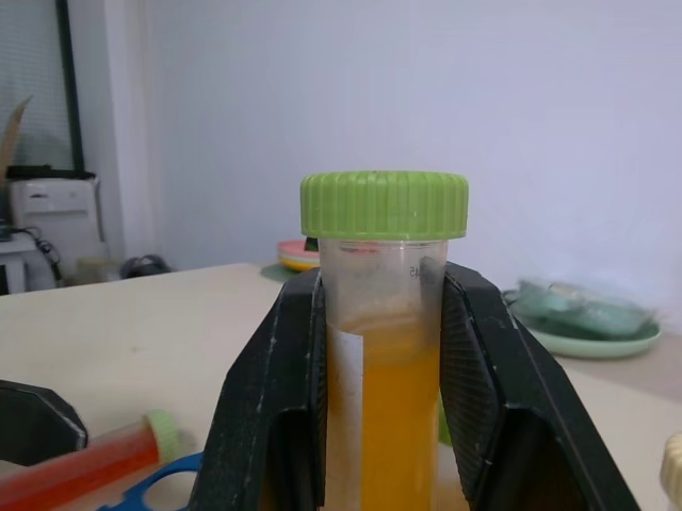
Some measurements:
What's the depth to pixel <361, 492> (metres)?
about 0.086 m
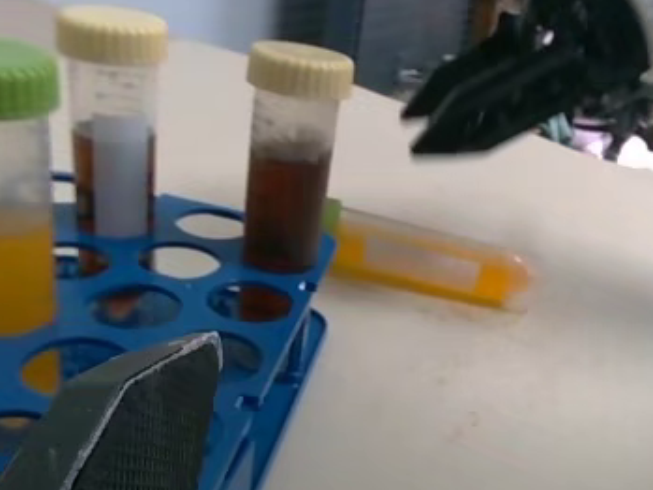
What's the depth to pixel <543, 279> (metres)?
about 0.397 m
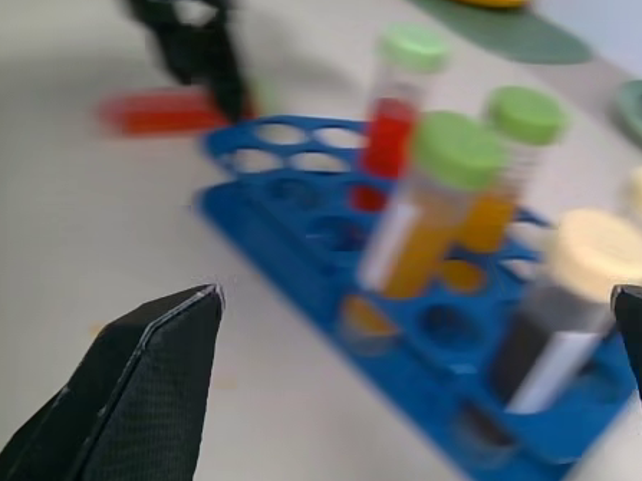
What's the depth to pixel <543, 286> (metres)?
about 0.173 m
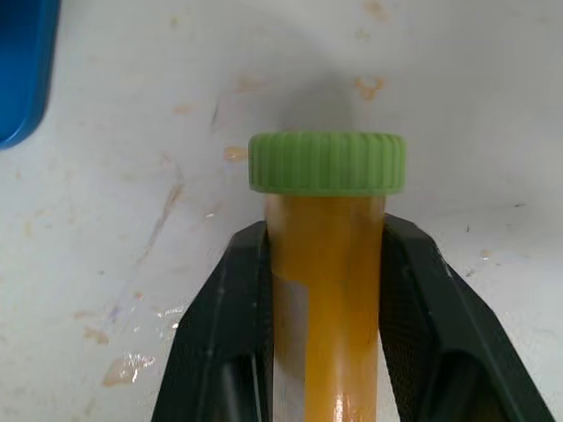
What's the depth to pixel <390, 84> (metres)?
about 0.099 m
